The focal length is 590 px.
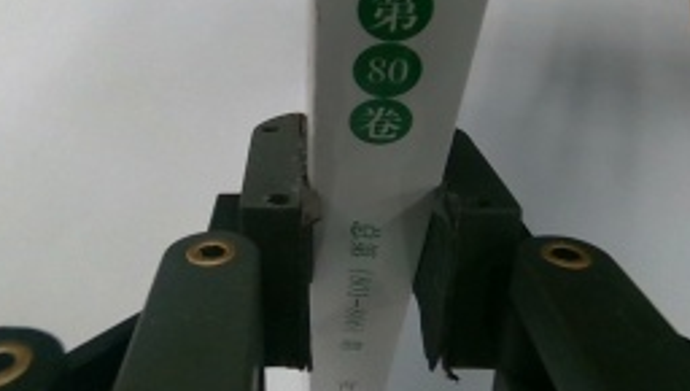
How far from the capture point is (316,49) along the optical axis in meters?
0.072

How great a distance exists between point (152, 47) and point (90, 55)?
0.032m

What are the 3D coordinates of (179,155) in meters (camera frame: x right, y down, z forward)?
(-0.074, -0.018, 0.256)

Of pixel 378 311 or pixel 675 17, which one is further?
pixel 675 17

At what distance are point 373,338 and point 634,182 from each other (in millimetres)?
186

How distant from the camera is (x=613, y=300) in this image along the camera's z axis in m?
0.069

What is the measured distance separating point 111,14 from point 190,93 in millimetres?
87

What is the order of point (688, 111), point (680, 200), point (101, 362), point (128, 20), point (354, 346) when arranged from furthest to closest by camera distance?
1. point (128, 20)
2. point (688, 111)
3. point (680, 200)
4. point (354, 346)
5. point (101, 362)

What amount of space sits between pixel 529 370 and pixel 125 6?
321mm

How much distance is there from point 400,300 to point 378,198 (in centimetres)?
2.5

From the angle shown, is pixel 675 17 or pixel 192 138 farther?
pixel 675 17

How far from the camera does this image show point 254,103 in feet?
0.920

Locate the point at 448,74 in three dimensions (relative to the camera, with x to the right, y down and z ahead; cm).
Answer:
(1.3, -1.6, 7.5)

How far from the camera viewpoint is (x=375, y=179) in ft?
0.283

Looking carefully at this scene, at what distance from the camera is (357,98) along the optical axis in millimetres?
77

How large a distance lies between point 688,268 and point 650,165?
5.3cm

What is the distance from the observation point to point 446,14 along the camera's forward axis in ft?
0.227

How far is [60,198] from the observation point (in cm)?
23.8

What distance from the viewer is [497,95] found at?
0.947 ft

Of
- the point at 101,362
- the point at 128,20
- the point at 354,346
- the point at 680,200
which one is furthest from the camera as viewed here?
the point at 128,20

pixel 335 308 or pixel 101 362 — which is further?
pixel 335 308

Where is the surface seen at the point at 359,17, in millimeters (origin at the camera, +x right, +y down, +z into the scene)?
(2, -21, 69)

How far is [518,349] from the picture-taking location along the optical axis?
0.260 feet
